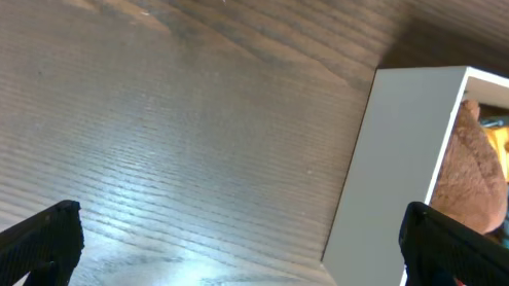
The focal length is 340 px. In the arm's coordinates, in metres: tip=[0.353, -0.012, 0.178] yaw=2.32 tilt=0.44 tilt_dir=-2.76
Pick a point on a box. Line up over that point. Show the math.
Box: at (415, 96)
Going straight down, the gripper lands at: (199, 131)
Gap right in the image ≈ 0.151 m
Gap up in the image ≈ 0.033 m
Image right, in the arm's axes = (cos(yaw), sin(yaw)) = (cos(2.32), sin(2.32)) = (-0.681, 0.732)
Image up, in the arm's axes = (-sin(yaw), cos(yaw)) = (-0.732, -0.681)
Move = gap right * image right + gap up * image up = 0.151 * (-0.681, 0.732) + 0.033 * (-0.732, -0.681) = (-0.127, 0.088) m
Target = tip + move = (0.353, -0.012) + (-0.127, 0.088) = (0.226, 0.076) m
Length of the move = sqrt((-0.127)^2 + 0.088^2) = 0.155 m
Lined up to begin with (within 0.02 m)? 0.155 >= 0.02, so no
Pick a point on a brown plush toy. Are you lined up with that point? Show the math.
Brown plush toy: at (471, 193)
Going straight down, the gripper lands at: (199, 131)
Gap right in the image ≈ 0.176 m
Gap up in the image ≈ -0.031 m
Image right, in the arm's axes = (cos(yaw), sin(yaw)) = (cos(2.32), sin(2.32)) = (-0.681, 0.732)
Image up, in the arm's axes = (-sin(yaw), cos(yaw)) = (-0.732, -0.681)
Move = gap right * image right + gap up * image up = 0.176 * (-0.681, 0.732) + (-0.031) * (-0.732, -0.681) = (-0.097, 0.150) m
Target = tip + move = (0.353, -0.012) + (-0.097, 0.150) = (0.256, 0.138) m
Length of the move = sqrt((-0.097)^2 + 0.150^2) = 0.179 m
Lined up (within 0.02 m)? 0.179 >= 0.02, so no
